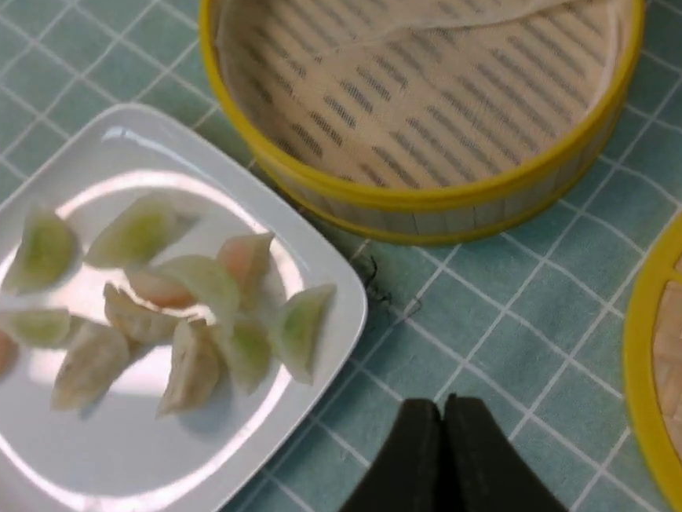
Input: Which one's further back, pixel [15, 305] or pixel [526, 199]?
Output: Pixel [15, 305].
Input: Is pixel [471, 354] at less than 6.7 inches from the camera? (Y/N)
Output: N.
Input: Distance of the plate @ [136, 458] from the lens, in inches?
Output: 16.5 inches.
